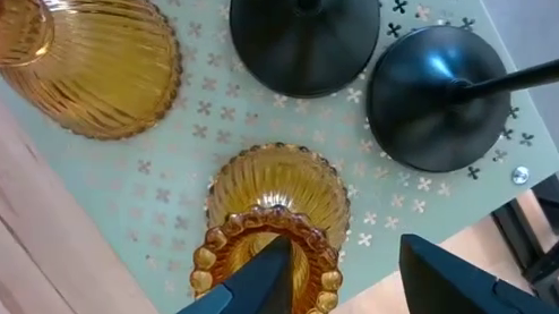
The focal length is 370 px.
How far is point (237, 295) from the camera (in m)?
0.07
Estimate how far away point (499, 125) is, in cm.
17.1
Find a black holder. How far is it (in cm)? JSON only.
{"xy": [304, 31], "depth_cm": 15.2}
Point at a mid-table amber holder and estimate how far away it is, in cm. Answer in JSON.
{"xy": [277, 181], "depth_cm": 14.6}
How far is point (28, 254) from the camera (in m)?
0.31
